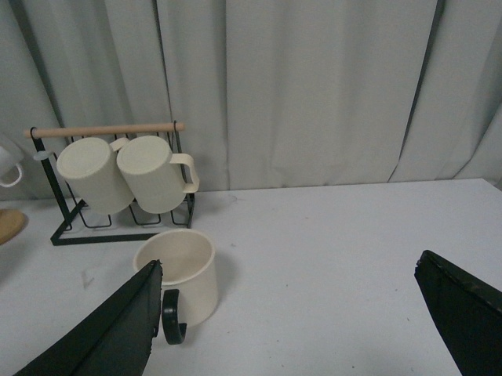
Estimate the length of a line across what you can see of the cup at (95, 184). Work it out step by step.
Actual size ≈ 11.4 cm
Edge pixels: (90, 137), (98, 212)
Size in the image = sqrt((98 - 90)^2 + (212 - 137)^2) = 75 px
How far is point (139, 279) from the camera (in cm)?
8.8
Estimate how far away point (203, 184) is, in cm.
62.8
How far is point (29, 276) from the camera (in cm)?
45.3
